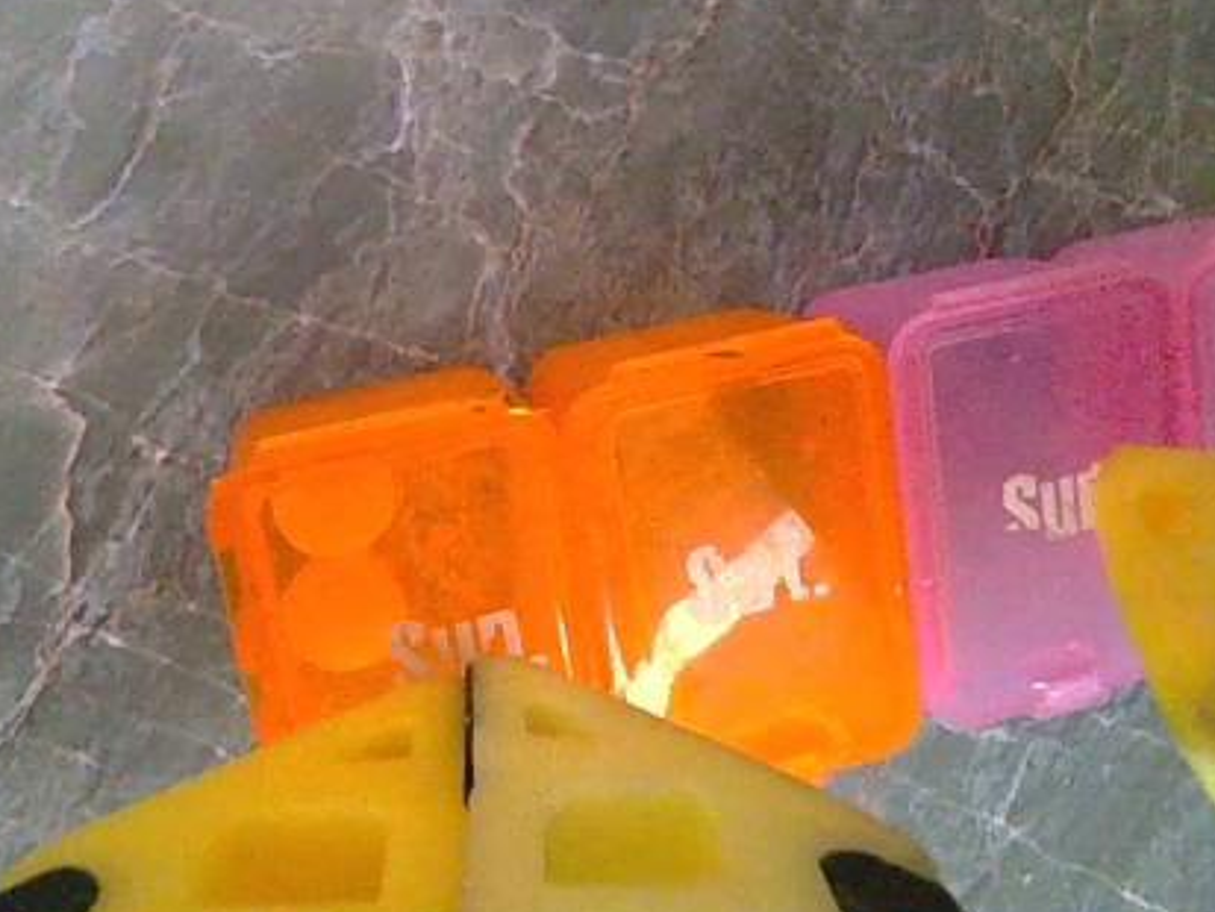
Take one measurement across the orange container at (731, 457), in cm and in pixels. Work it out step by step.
Physical size ≈ 2.8 cm
Edge pixels: (582, 568), (898, 531)
Apparent size = √((898 − 582)² + (568 − 531)²) = 318 px
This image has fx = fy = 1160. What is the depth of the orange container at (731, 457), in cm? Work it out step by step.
Distance from the camera = focal length × physical size ÷ apparent size = 1160 × 2.8 ÷ 318 = 10.2 cm
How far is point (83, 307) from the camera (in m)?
0.11
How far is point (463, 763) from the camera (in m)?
0.07
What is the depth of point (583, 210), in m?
0.12
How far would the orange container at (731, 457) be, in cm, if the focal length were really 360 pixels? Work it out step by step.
Distance from the camera = focal length × physical size ÷ apparent size = 360 × 2.8 ÷ 318 = 3.2 cm
